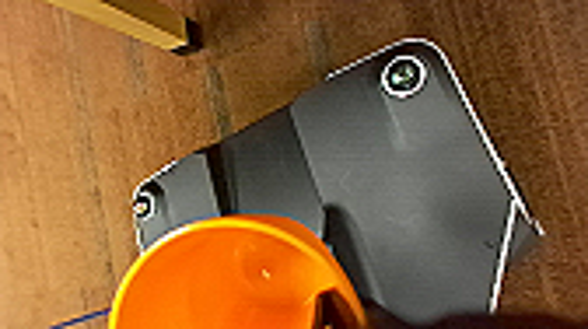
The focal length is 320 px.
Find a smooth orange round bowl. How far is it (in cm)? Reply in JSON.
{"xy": [239, 271], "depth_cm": 16.8}
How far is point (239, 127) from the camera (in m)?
0.871
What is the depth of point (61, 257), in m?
1.227
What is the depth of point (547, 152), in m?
0.584
